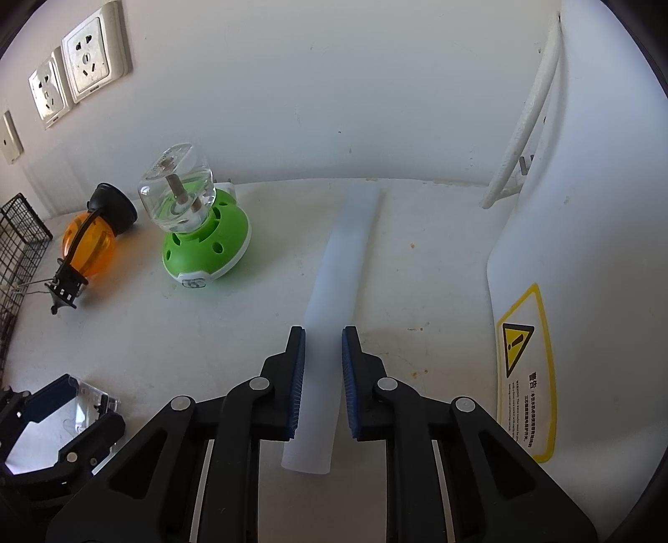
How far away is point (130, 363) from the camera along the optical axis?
0.13 metres

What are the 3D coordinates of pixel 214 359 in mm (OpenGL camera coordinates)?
(-60, -50, -130)

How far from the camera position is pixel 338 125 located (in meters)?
0.18

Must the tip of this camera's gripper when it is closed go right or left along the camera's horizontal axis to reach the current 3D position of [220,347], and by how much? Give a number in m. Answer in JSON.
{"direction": "left", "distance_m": 0.059}

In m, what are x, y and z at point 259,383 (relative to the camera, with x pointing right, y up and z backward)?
(-0.021, -0.037, -0.078)

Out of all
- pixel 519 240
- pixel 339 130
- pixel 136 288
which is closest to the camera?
pixel 519 240

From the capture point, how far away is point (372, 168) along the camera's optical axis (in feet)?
0.69

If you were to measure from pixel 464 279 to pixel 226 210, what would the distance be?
0.16m

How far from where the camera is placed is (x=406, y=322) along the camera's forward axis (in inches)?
5.33

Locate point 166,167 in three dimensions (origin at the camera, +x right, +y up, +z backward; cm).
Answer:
(-7.7, 5.1, -10.3)

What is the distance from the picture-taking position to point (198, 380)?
0.402 feet

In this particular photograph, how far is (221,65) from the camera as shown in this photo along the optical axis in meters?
0.14

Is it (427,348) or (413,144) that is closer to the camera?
(427,348)

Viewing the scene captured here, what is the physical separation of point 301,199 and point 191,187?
0.320ft

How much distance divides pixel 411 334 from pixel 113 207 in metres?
0.24

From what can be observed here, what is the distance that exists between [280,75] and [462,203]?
0.573ft

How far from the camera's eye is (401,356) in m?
0.12

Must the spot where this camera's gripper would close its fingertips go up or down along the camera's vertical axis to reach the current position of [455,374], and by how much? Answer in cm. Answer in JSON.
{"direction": "down", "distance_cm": 1.8}

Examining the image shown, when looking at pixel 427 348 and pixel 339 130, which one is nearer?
pixel 427 348

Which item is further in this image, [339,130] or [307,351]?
[339,130]

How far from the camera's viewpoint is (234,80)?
0.15 metres

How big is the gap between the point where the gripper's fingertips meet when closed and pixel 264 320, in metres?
0.04

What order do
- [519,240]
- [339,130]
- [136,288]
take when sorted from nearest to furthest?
[519,240] < [136,288] < [339,130]

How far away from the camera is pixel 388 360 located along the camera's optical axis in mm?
124

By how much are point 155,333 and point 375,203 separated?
0.18 metres

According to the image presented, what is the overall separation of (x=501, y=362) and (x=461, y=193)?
14.9 cm

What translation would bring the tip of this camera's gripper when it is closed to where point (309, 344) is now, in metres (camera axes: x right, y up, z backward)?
(-0.008, -0.001, 0.000)
